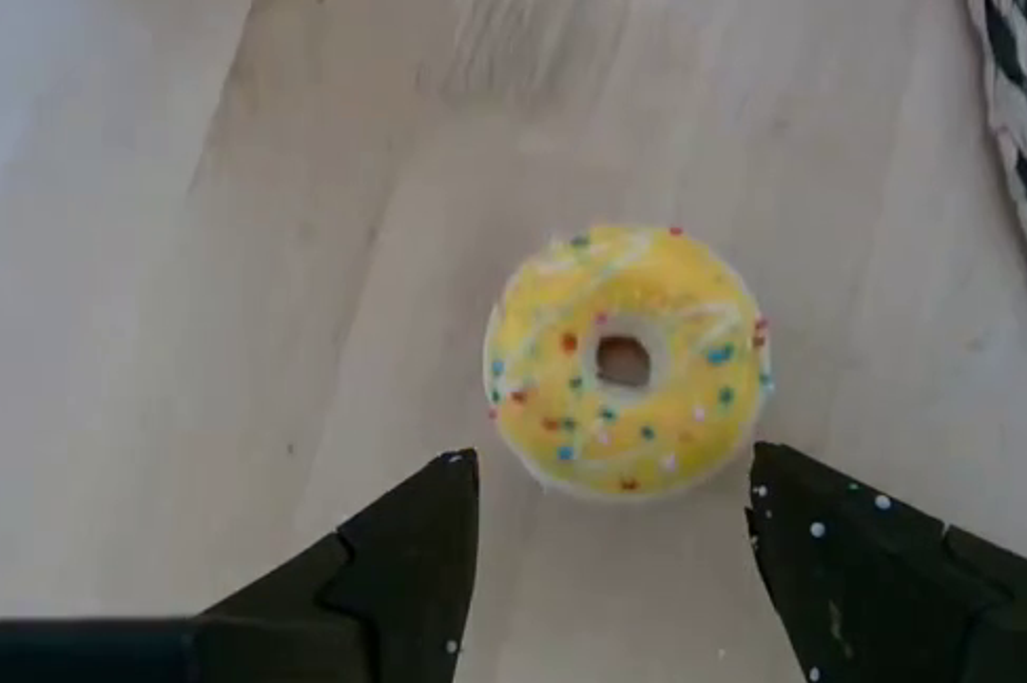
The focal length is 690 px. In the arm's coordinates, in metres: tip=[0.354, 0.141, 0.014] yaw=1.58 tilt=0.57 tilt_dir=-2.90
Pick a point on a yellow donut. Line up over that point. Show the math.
Yellow donut: at (612, 441)
Going straight down, the gripper lands at: (609, 464)
Error right in the image ≈ 0.000 m
Error up in the image ≈ 0.003 m
Image right, in the arm's axes = (cos(yaw), sin(yaw)) = (cos(1.58), sin(1.58)) = (-0.009, 1.000)
Image up, in the arm's axes = (-sin(yaw), cos(yaw)) = (-1.000, -0.009)
Move = error right × image right + error up × image up = 0.000 × (-0.009, 1.000) + 0.003 × (-1.000, -0.009) = (-0.003, 0.000) m
Goal = tip + move = (0.354, 0.141) + (-0.003, 0.000) = (0.351, 0.141) m
Distance to move = √((-0.003)² + 0.000²) = 0.003 m
Lined up to begin with (within 0.02 m)? 0.003 < 0.02, so yes
